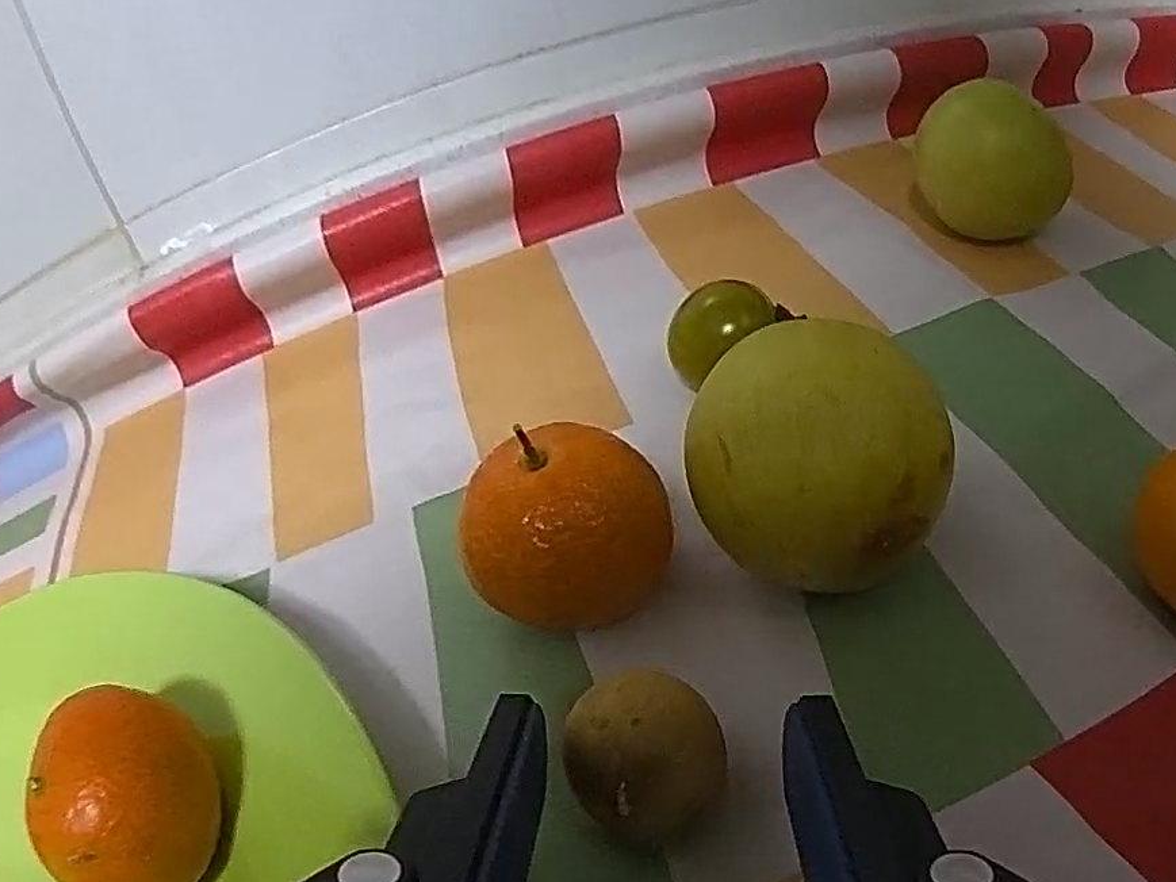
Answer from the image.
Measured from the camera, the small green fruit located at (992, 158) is eight inches away.
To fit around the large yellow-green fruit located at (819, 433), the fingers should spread two inches.
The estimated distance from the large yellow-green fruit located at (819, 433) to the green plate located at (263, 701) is four inches.
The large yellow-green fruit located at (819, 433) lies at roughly five inches from the camera.
